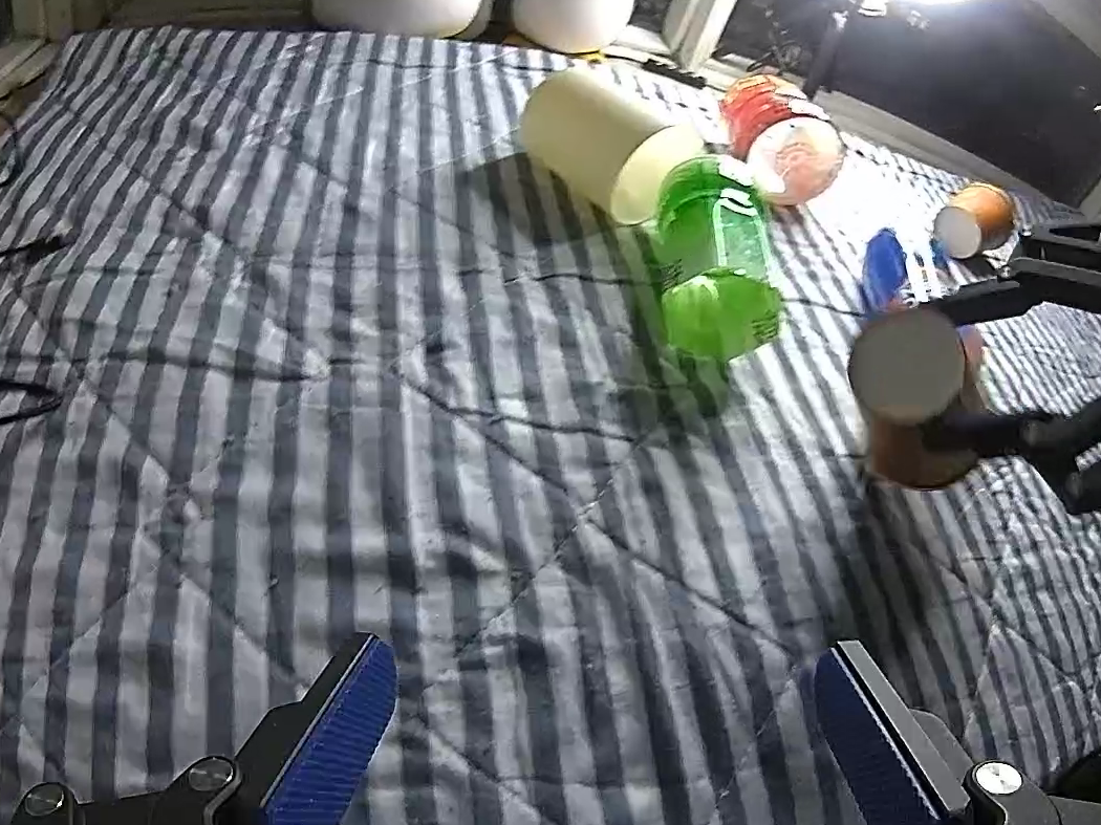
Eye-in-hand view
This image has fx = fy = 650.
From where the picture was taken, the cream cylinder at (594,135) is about 0.35 metres away.
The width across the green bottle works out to 0.06 metres.
